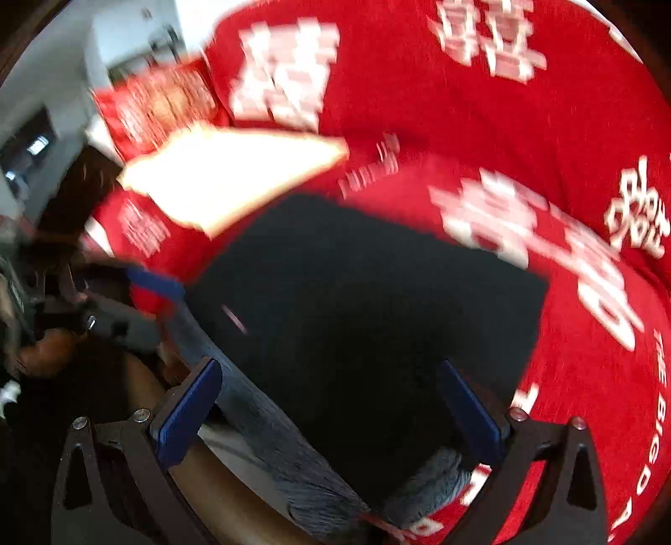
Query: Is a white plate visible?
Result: Nope.
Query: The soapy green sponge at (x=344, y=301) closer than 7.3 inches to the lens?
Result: I can't find the soapy green sponge in this picture.
